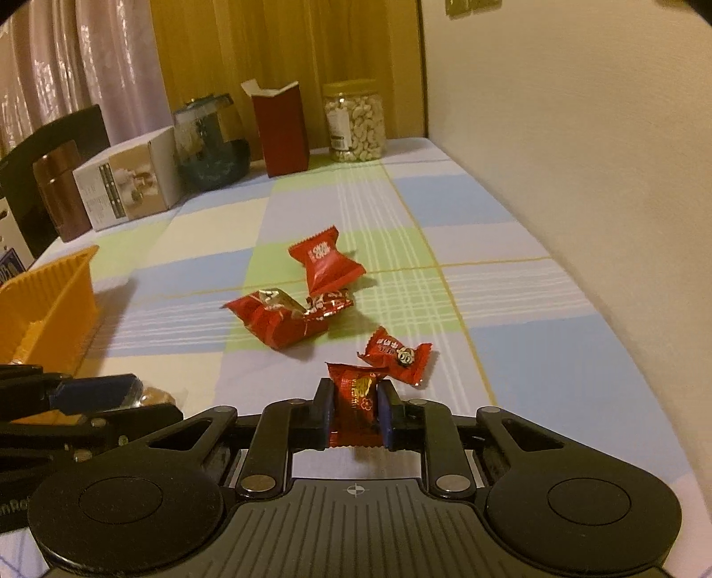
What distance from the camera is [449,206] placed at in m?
0.36

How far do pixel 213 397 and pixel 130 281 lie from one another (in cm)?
23.8

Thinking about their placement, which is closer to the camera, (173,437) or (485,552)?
(485,552)

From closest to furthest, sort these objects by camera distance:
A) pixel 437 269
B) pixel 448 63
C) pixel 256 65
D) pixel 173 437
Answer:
pixel 173 437 < pixel 437 269 < pixel 448 63 < pixel 256 65

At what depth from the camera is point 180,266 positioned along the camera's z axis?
33.8 cm

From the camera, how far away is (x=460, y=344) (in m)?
0.21

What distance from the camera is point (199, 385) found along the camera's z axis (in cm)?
21.2

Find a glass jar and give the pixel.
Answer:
(208, 142)

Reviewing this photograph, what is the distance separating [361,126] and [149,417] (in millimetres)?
498

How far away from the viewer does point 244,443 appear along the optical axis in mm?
81

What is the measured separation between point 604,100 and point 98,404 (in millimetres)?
372

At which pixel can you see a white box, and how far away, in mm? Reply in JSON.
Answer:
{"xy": [129, 182], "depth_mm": 442}

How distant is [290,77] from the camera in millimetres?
502

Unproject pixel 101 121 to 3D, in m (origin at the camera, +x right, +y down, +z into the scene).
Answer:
(-0.811, -0.599, 0.709)

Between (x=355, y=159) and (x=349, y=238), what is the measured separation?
25.0 cm

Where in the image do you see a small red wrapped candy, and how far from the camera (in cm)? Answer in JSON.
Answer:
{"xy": [357, 395], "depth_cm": 13.2}

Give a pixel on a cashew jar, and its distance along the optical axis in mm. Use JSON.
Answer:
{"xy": [353, 122], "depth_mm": 470}

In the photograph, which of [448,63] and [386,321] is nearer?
[386,321]

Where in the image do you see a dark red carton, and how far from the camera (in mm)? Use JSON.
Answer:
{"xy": [282, 134], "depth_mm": 460}

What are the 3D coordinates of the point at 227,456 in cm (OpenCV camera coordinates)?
(-3.1, 3.7, 7.3)

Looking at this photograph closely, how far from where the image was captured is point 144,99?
1.06 m

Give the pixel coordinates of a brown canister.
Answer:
(59, 191)

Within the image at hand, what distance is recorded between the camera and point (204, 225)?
412mm
